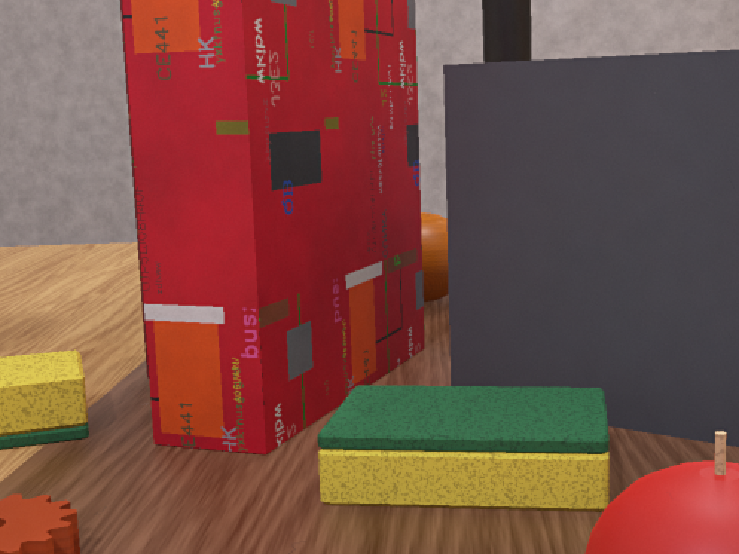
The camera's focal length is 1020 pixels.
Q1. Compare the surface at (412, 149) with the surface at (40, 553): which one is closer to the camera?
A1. surface at (40, 553)

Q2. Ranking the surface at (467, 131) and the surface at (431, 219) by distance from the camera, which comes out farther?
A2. surface at (431, 219)

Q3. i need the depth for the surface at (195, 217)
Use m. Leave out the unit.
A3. 0.448

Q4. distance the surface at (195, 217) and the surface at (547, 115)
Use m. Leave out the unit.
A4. 0.166

